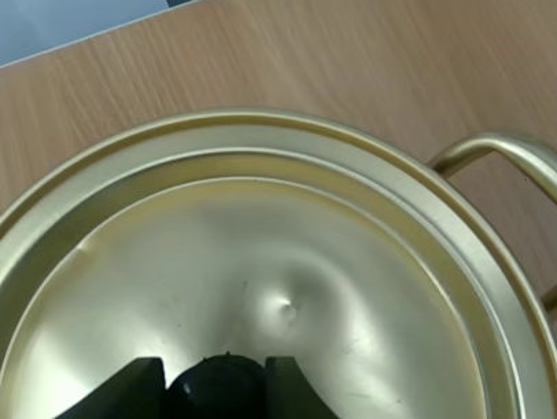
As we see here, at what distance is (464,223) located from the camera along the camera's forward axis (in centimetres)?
15.2

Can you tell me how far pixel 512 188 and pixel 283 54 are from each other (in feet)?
0.399

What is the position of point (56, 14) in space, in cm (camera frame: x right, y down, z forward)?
(-11.9, -10.5, 29.1)

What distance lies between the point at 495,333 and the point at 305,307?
0.173 feet

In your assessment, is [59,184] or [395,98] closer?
[59,184]

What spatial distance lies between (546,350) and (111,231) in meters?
0.129

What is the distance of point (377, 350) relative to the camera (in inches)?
5.77

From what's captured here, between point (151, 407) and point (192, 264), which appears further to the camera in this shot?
point (192, 264)

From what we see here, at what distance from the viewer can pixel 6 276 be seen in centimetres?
15.6

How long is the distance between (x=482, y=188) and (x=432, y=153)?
26 millimetres

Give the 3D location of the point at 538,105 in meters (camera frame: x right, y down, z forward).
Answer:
(0.117, -0.047, 0.243)

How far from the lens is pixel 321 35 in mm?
263

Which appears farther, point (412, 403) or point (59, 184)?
point (59, 184)

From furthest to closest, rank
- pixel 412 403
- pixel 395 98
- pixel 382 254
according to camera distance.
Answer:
1. pixel 395 98
2. pixel 382 254
3. pixel 412 403

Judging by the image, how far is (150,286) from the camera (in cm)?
15.2

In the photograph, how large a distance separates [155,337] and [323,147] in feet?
0.244

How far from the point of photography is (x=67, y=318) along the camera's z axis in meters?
0.154

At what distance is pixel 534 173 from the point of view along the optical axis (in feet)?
0.443

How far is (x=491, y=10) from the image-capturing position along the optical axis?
26.1 centimetres

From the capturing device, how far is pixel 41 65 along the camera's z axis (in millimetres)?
267

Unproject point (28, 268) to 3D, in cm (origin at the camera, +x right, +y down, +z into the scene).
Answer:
(-7.5, 1.8, 15.8)

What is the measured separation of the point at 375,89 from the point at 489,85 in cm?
5.2

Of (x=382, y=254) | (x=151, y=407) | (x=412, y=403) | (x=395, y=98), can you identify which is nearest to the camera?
(x=151, y=407)
